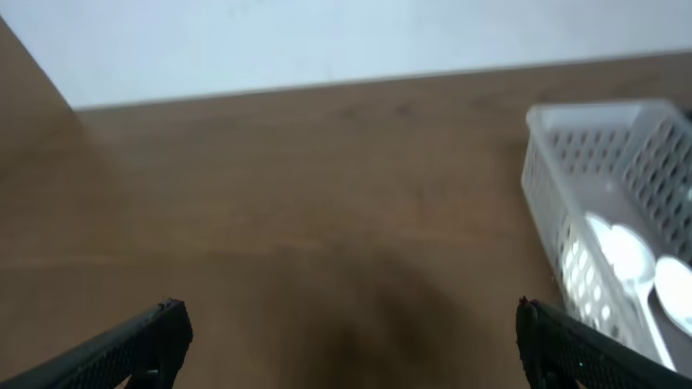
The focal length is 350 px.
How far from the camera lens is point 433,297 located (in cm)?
31.4

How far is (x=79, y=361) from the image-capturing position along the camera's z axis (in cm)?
6.1

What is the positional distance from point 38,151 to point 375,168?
21.80 inches

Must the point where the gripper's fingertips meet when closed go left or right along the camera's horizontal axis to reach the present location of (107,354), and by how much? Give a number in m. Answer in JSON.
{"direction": "left", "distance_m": 0.045}

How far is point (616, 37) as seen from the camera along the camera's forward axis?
0.547m

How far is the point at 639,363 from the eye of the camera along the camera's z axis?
0.060 metres

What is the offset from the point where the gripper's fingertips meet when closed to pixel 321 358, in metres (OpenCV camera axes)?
(-0.022, 0.100, 0.192)

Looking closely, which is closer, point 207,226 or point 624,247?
point 624,247

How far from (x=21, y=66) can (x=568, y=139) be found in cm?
79.9

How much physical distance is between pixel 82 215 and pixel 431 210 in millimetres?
435

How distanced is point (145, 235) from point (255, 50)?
33.4cm

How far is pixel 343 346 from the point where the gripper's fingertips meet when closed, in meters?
0.217

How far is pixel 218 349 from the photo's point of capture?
0.302 metres

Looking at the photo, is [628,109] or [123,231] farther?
[123,231]

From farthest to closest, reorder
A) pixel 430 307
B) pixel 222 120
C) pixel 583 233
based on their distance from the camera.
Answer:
pixel 222 120
pixel 430 307
pixel 583 233

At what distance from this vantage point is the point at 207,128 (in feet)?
1.826

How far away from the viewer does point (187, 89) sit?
620 millimetres

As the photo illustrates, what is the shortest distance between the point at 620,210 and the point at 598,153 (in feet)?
0.202

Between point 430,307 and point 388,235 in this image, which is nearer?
point 430,307

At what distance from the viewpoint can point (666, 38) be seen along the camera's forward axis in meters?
0.550

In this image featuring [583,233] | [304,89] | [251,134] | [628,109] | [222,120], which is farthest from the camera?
[304,89]

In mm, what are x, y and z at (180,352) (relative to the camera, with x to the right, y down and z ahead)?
(-45, 42, 92)

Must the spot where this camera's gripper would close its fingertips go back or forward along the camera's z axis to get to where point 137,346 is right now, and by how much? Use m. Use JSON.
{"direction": "back", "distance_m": 0.020}

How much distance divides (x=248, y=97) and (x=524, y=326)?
601 mm

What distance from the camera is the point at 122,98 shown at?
0.636m

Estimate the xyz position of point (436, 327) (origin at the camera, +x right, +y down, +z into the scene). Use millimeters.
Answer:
(73, 112, 295)

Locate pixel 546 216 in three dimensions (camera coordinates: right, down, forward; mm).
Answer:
(181, 20, 321)
